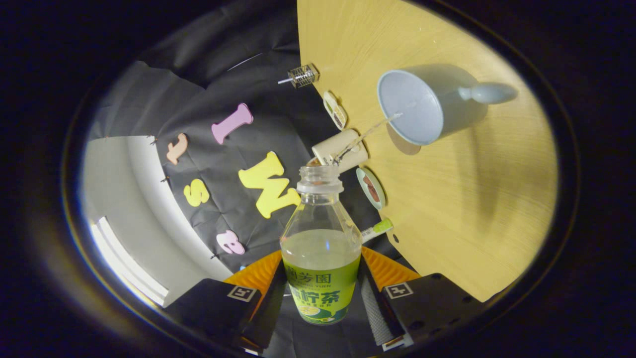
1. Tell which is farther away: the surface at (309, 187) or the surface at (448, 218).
I think the surface at (448, 218).
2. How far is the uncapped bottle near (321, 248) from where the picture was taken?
The uncapped bottle near (321, 248) sits about 0.094 m away.
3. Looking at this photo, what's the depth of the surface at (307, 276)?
Somewhere near 0.092 m.
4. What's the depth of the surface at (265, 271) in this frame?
The camera is 0.094 m from the surface at (265, 271).
